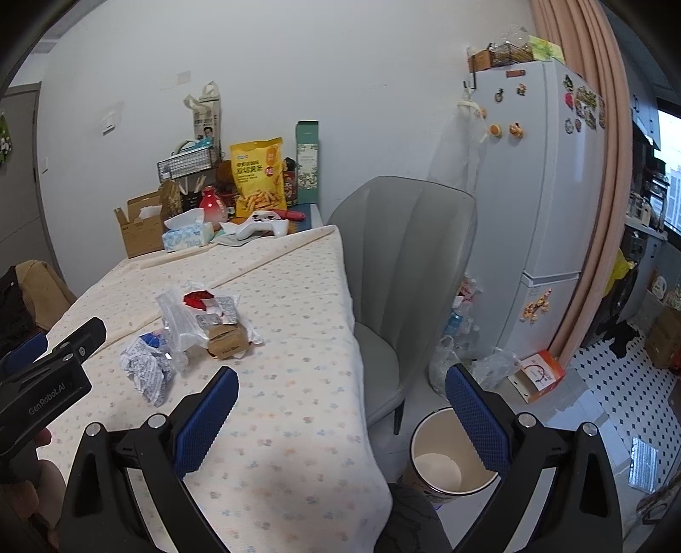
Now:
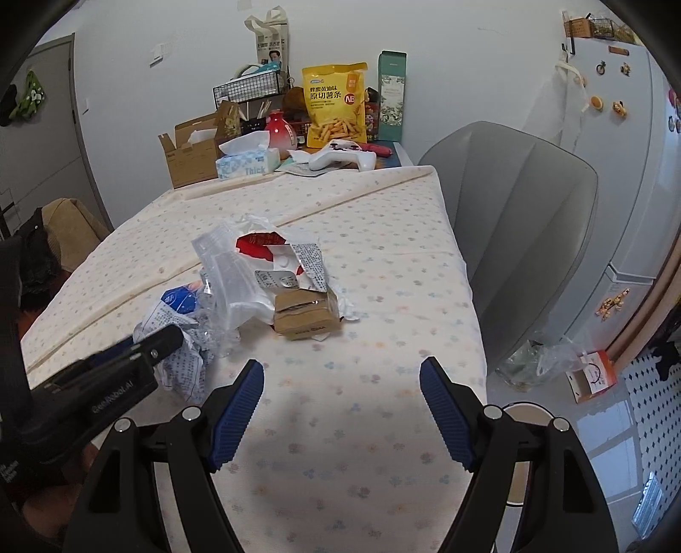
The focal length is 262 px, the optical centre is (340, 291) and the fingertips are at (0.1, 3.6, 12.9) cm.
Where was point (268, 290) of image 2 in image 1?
[204, 328]
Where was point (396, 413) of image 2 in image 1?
[286, 395]
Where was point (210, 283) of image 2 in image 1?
[168, 323]
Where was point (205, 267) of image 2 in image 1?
[163, 314]
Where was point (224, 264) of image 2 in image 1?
[175, 311]
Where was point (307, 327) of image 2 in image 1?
[228, 347]
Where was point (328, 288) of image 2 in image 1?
[239, 322]
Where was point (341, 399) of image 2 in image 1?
[252, 390]
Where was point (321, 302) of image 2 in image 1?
[234, 330]
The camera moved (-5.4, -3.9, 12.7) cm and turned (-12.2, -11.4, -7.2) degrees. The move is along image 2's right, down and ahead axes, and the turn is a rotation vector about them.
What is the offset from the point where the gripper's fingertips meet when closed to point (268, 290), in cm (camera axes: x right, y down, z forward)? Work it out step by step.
Match in image 1: (204, 328)
Lens distortion: too large to triangulate
Depth by eye: about 21.2 cm
Right of the camera: about -6.0 cm
Down from the camera: about -0.1 cm
Offset = (right, down, depth) - fingertips = (-6.0, -0.1, 21.2) - (0.1, 3.6, 12.9) = (-6.1, -3.7, 8.3) cm
If I closed now, would that point be between the fingertips? no
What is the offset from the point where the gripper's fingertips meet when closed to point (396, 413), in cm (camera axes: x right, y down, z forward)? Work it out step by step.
Match in image 1: (286, 395)
Lens distortion: small
Corrected for the turn = (286, 395) rotated by (12.2, 11.4, 7.2) degrees = (332, 329)
Parallax in y = 329 - 413 = -84 px
Pixels from centre = 329 - 291 = 38 px
Depth = (focal length * move down - pixels from centre * move ahead) / parallax = (262 * (-3.9) - 38 * 12.7) / (-84) = (-1021.8 - 482.6) / (-84) = -1504.4 / (-84) = 17.9 cm
Right of the camera: about 4.2 cm
Down from the camera: about 9.2 cm
Offset = (right, down, depth) - fingertips = (4.2, 9.2, 17.9) - (0.1, 3.6, 12.9) = (4.1, 5.6, 5.0) cm
If I closed now, would that point be between the fingertips? no
